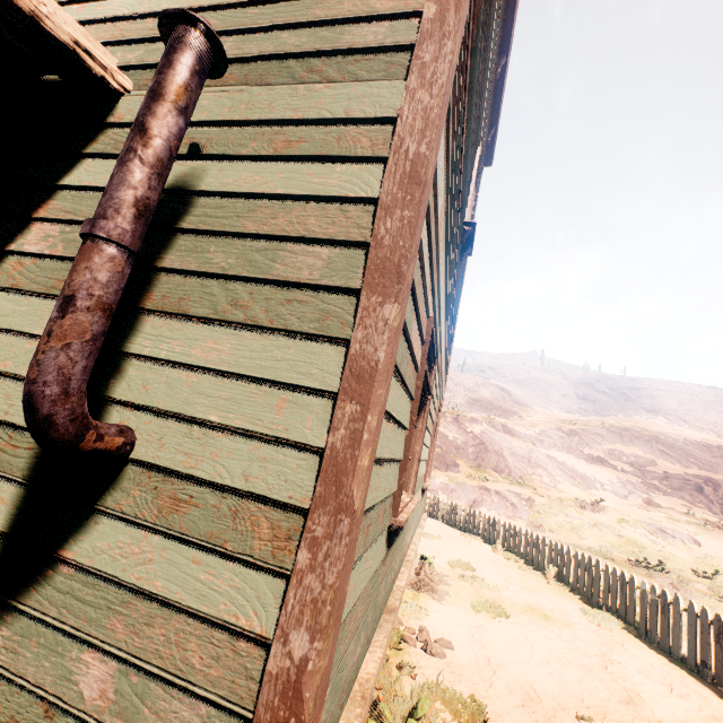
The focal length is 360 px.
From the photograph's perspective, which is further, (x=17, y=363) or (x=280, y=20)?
(x=280, y=20)

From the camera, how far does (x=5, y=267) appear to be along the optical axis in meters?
1.98

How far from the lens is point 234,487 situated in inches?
53.5

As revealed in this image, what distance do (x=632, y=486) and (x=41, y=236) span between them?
4163cm

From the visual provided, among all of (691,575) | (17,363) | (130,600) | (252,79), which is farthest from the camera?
(691,575)

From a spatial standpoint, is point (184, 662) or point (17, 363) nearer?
point (184, 662)

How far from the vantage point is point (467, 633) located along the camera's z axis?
5352mm

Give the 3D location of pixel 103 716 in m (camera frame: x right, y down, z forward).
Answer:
(-0.89, 1.23, 1.25)

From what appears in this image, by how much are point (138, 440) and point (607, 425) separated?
57187mm

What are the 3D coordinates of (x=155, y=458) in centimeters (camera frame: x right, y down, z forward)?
(-84, 39, 146)

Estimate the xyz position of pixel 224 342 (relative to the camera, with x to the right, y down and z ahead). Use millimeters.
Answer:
(-587, -80, 1547)

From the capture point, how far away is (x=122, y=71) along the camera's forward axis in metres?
2.22

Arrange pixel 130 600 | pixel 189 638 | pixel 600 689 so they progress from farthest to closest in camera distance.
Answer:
pixel 600 689 → pixel 130 600 → pixel 189 638

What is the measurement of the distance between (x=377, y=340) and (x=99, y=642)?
4.92ft

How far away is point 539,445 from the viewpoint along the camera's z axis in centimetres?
3856

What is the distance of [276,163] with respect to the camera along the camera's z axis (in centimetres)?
176

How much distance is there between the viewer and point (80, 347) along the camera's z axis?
1.23 meters

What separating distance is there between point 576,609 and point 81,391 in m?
9.74

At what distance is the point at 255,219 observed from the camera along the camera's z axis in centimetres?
168

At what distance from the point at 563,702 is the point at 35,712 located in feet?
17.0

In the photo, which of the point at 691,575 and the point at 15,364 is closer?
the point at 15,364

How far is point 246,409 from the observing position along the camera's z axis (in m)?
1.44

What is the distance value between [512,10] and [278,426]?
974 cm
